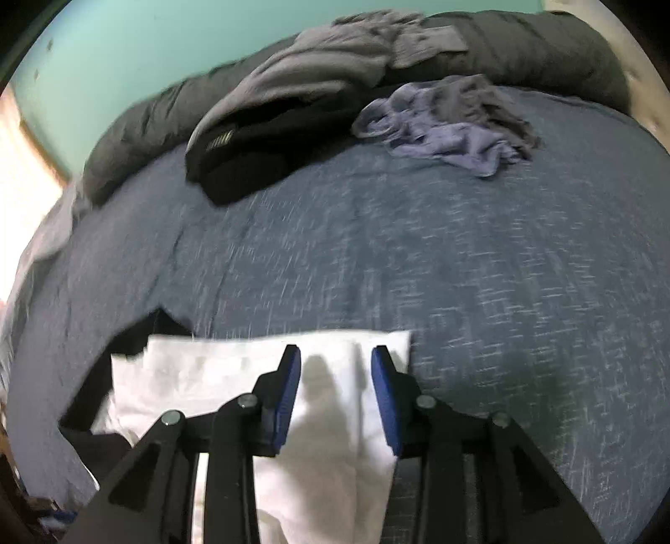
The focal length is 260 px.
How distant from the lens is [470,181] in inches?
7.77

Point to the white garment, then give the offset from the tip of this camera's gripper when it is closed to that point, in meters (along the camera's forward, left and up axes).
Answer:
[235,368], offset (0.021, 0.065, -0.016)

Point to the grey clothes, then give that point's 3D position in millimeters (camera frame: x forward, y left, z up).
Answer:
(318, 70), at (251, 23, 283)

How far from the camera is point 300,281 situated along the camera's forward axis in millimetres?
183

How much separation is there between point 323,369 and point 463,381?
0.076 metres

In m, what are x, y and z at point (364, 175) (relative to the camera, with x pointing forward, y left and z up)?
(0.238, -0.029, 0.109)

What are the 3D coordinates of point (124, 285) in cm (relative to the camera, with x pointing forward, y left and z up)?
(26.2, 28.2, 0.1)

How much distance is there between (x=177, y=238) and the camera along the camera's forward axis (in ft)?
0.909

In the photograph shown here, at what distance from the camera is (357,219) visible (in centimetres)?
20.4

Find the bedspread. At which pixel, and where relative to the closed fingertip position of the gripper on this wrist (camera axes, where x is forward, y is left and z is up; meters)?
(460,250), offset (0.032, -0.085, 0.061)

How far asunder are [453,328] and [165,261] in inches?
11.77

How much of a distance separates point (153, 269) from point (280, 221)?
178 millimetres

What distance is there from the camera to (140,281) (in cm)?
25.1

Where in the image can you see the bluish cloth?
[450,139]

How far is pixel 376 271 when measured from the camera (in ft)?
0.561

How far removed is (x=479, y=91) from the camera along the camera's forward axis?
188 millimetres

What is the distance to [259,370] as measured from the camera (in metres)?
0.146

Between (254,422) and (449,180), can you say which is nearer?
(254,422)

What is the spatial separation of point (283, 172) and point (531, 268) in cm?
26.5

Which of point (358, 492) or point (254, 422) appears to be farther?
point (358, 492)

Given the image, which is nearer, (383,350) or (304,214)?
(383,350)
